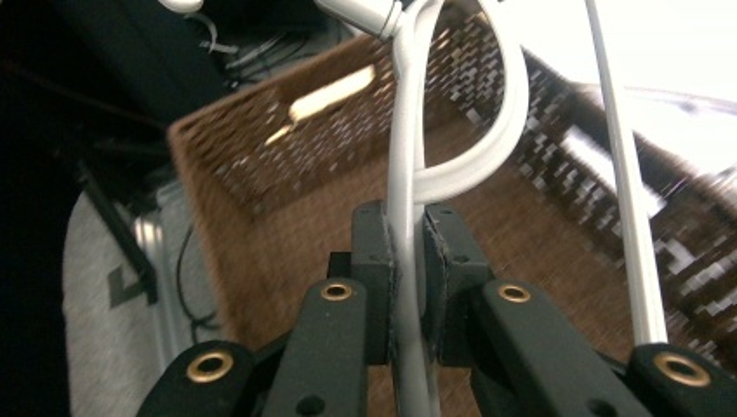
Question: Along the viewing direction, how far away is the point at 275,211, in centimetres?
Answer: 37.2 cm

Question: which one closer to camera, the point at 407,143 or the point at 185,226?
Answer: the point at 407,143

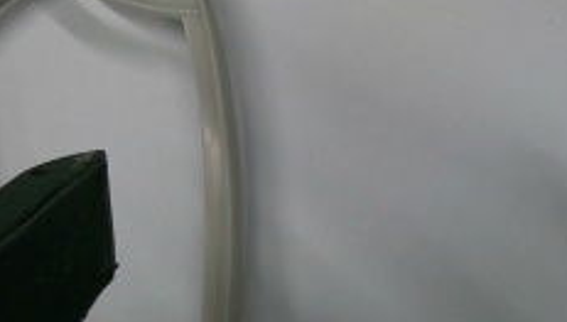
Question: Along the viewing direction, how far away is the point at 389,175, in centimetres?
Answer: 14.2 cm

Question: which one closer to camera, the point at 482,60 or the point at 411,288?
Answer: the point at 411,288

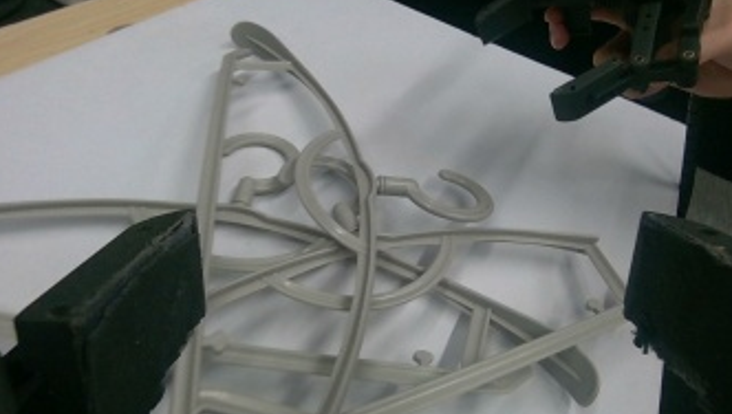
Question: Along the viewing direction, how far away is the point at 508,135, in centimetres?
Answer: 43.4 cm

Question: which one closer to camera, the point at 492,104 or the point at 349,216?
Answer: the point at 349,216

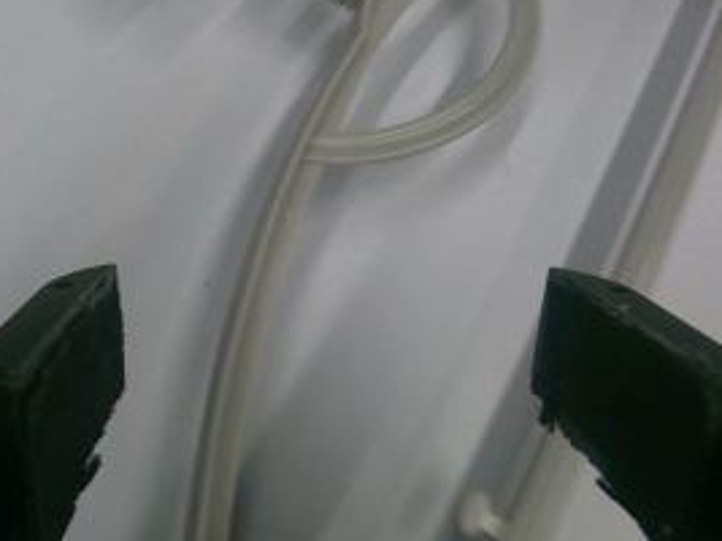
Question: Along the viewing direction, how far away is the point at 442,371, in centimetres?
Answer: 16.0 cm

